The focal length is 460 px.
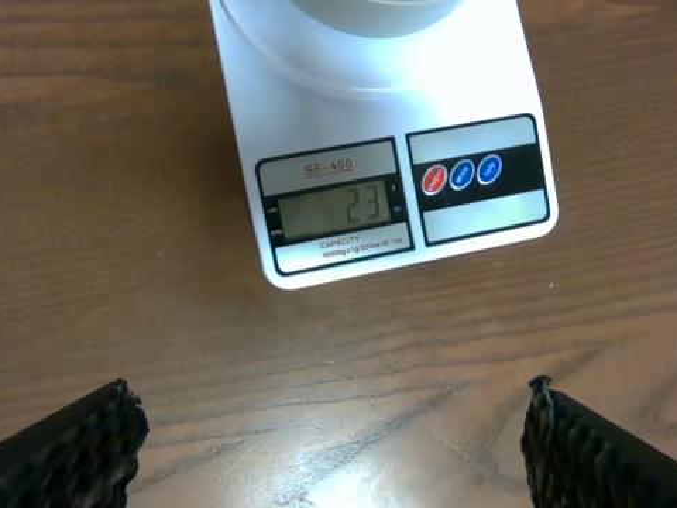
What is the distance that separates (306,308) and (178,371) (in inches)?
2.72

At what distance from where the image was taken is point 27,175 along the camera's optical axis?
0.221m

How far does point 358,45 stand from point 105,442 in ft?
0.591

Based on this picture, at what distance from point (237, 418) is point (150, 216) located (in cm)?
10.8

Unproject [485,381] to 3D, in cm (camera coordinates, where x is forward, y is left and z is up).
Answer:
(23.7, -7.6, -6.6)

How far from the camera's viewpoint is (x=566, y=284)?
0.246 meters

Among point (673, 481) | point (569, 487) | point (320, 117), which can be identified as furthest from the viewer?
point (320, 117)

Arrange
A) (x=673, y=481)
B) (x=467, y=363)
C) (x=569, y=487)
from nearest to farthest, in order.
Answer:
(x=673, y=481), (x=569, y=487), (x=467, y=363)

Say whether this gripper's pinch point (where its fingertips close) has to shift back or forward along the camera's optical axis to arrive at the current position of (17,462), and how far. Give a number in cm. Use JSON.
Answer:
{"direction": "back", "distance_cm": 2.8}

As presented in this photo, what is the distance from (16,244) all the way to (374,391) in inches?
7.40

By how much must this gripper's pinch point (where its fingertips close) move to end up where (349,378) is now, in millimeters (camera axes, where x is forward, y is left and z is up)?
(134, -6, -29)

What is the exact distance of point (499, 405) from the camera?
237 mm

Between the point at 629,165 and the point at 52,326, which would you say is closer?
the point at 52,326

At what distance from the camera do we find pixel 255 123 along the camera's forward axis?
0.695ft

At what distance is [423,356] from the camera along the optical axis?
0.234 metres

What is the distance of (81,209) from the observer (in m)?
0.222

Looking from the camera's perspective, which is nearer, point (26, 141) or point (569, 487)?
point (569, 487)

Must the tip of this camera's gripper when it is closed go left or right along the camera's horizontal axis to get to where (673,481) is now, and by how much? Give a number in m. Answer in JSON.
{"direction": "right", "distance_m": 0.049}

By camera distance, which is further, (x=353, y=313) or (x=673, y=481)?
(x=353, y=313)

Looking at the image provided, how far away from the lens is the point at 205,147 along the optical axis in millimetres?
231

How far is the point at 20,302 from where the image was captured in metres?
0.216

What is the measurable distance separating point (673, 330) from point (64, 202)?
0.327 meters

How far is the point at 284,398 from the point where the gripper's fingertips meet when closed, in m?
0.138

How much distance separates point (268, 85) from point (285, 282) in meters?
0.092

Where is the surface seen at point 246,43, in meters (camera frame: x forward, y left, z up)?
(0.211, 0.043, 0.098)

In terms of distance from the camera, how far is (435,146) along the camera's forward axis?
0.223 metres

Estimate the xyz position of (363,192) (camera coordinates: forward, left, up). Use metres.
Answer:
(0.219, -0.012, 0.029)
